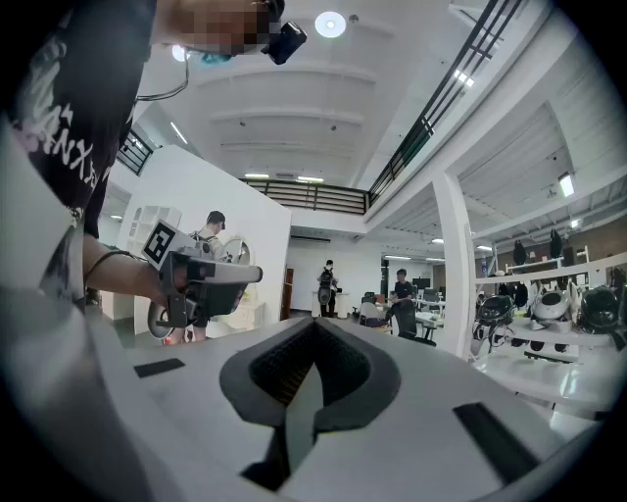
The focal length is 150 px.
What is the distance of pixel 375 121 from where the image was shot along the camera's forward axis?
3.181 m

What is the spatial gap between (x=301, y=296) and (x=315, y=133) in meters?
5.472

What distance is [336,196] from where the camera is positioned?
3.914 m

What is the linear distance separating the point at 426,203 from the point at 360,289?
304.1 centimetres

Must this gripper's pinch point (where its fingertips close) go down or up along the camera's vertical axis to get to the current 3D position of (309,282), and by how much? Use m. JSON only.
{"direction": "down", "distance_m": 1.007}

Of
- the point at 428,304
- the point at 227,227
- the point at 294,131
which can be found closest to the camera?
the point at 227,227

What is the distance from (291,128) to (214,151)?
3807 mm

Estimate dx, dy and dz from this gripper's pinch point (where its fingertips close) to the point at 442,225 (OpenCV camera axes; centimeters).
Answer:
(141.1, -30.1, 122.2)

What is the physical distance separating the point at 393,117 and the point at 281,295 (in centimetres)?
441.6

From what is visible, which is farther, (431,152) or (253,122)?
(253,122)

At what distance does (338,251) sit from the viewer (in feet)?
15.129

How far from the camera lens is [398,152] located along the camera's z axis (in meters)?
2.456

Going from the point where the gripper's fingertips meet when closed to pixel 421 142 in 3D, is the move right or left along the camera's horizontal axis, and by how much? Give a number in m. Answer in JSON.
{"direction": "right", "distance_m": 1.718}

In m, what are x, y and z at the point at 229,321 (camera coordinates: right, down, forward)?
(-0.894, 0.777, 1.356)

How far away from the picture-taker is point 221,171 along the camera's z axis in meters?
2.209

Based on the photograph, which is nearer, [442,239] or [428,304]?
[442,239]

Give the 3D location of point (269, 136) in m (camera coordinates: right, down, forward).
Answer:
(-1.668, -4.167, 4.714)

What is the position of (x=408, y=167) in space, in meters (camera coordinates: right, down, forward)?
(1.372, -1.179, 1.814)

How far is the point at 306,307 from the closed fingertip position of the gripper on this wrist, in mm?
4513

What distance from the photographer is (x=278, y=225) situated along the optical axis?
2070 mm

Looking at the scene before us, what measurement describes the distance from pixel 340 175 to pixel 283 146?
2830 mm

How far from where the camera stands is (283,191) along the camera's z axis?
387.8cm

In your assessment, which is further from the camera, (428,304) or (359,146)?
(359,146)

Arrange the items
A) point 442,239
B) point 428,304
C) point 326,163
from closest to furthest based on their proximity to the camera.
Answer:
point 442,239, point 428,304, point 326,163

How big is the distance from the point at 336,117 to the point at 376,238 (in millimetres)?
4054

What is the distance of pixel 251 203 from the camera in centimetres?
210.9

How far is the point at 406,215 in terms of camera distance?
9.513 feet
